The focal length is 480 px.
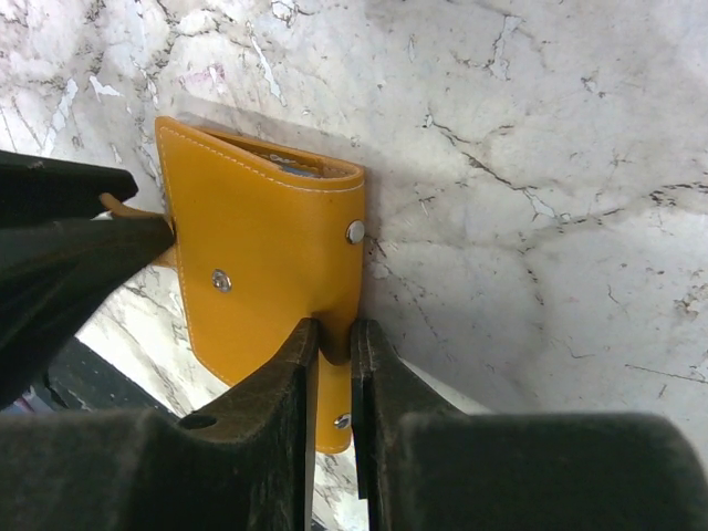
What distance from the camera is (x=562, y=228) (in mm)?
104

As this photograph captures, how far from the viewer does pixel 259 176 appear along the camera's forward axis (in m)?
0.129

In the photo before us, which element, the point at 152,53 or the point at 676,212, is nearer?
the point at 676,212

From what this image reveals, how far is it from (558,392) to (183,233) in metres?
0.129

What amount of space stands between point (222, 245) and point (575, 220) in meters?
0.105

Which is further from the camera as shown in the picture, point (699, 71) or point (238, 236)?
point (238, 236)

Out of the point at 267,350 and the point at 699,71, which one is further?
the point at 267,350

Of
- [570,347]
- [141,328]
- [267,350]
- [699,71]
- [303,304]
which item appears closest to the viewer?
[699,71]

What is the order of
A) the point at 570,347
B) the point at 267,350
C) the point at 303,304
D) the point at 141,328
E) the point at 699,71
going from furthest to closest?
the point at 141,328 > the point at 267,350 > the point at 303,304 > the point at 570,347 > the point at 699,71

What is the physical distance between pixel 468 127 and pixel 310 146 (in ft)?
0.156

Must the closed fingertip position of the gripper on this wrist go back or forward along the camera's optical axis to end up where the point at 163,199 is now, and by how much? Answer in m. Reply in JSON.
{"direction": "forward", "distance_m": 0.039}

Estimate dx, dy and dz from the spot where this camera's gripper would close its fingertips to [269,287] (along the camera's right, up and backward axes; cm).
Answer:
(-2.2, 1.3, 0.0)

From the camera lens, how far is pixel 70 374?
35.4 cm

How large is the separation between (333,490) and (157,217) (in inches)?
5.28

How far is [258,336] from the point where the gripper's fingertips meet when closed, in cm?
3.3

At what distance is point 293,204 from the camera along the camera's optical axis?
12.5cm

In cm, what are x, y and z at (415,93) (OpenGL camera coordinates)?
(1.4, 4.0, -11.1)

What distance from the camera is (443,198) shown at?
0.118m

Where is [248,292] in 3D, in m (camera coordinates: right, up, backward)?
(-0.035, -0.009, -0.158)

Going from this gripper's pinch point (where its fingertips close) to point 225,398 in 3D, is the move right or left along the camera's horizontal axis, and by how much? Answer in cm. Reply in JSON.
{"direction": "left", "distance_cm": 1.8}

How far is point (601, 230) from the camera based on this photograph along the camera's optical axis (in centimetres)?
10.0

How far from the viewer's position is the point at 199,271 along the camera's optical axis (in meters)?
0.172

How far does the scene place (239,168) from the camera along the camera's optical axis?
133 millimetres

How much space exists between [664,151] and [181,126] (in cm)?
12.6

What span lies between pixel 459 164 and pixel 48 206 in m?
0.132

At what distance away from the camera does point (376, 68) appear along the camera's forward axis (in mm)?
114

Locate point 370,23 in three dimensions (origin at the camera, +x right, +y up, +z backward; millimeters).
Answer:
(4, 56, -110)
